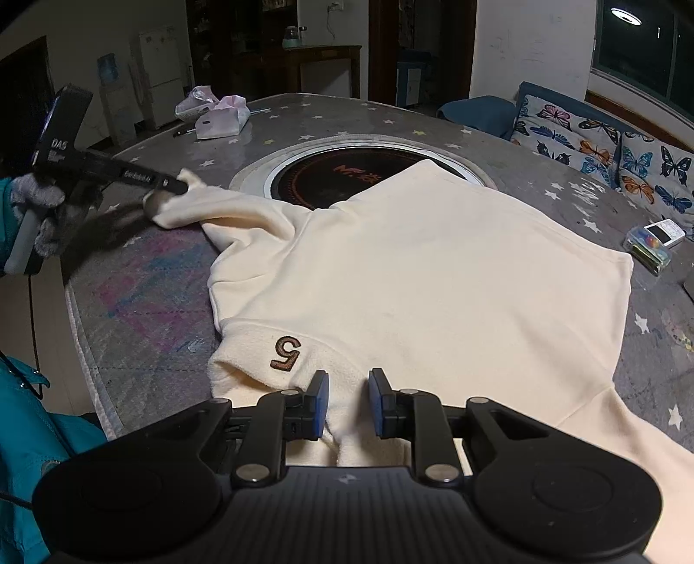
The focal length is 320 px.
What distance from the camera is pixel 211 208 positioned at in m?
0.28

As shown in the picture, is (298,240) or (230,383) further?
(298,240)

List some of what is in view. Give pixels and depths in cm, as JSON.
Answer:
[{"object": "round dark cooktop", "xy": [343, 174], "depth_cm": 37.4}, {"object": "grey star-print table", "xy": [143, 330], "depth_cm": 20.4}, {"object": "cream sweatshirt", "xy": [434, 269], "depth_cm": 23.6}]

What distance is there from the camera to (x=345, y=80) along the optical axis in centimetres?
226.6

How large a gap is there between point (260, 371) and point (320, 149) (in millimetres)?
382

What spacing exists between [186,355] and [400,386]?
13.5 cm

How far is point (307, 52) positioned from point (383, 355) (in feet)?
7.71

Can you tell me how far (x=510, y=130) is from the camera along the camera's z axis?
142.8 centimetres

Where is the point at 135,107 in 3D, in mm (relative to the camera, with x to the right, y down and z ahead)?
(-2768, -2526, 2998)

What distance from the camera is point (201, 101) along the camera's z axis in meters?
0.52

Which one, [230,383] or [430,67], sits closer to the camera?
[230,383]

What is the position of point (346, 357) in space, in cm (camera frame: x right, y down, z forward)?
(0.0, 3.1, 17.5)

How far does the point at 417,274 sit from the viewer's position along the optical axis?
0.23 m

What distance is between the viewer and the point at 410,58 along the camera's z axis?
8.492 ft

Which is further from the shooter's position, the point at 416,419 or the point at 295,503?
the point at 416,419

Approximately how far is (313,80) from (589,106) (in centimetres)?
225.3

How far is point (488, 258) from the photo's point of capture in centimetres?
24.6

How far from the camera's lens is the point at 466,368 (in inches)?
6.90
